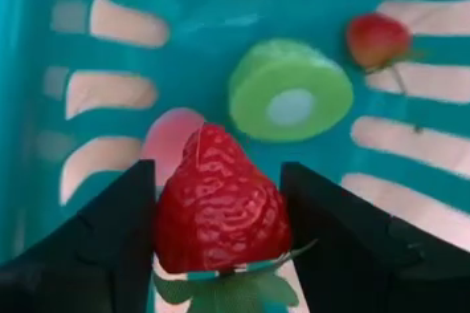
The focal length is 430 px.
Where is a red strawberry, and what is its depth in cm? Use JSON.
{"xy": [377, 33], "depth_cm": 17.3}
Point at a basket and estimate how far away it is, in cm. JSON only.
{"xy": [127, 19], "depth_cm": 16.5}
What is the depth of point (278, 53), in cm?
15.6
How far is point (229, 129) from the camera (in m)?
0.180
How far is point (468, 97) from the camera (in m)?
0.159
